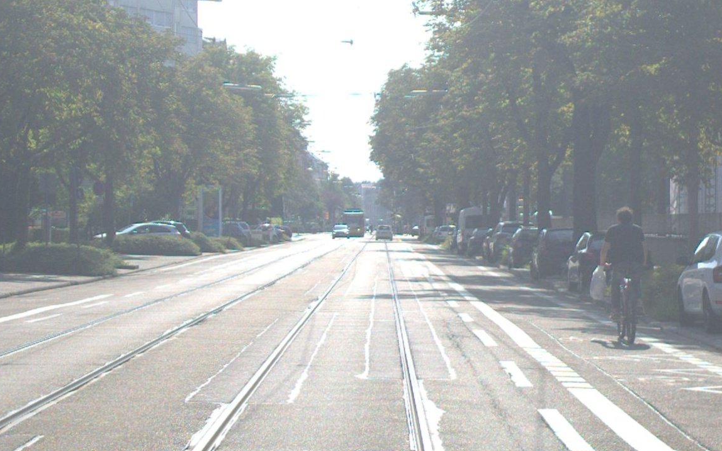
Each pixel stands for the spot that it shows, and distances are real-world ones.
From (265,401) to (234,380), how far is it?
184cm

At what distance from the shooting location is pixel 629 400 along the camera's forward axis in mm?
18248

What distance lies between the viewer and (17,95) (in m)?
61.8

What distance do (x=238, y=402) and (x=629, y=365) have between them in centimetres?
615

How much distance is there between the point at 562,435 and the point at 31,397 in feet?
17.1

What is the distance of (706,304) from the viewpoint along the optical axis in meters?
32.6

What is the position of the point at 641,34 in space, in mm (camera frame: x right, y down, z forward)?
(4885, -3304, 37435)

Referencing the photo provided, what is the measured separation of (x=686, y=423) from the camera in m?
16.1

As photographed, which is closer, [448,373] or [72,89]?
[448,373]

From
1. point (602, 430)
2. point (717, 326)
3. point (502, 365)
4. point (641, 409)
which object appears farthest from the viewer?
point (717, 326)

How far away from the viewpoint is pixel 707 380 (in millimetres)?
20691

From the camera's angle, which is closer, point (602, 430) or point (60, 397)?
point (602, 430)

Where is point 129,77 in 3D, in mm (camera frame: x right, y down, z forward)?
(-6830, -4372, 63950)

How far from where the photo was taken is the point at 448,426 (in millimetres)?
16171

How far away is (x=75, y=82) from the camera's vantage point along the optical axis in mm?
61204

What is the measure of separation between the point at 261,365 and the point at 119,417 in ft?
18.4

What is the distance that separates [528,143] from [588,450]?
66.0 meters

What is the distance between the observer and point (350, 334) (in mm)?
27972

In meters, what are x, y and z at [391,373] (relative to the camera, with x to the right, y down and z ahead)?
(0.30, 1.44, 21.09)

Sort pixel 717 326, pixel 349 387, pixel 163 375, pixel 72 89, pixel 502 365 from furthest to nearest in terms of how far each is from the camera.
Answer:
pixel 72 89 → pixel 717 326 → pixel 502 365 → pixel 163 375 → pixel 349 387

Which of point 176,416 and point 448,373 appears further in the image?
point 448,373

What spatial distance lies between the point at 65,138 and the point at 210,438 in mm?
59319

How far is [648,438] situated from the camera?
15.2 metres
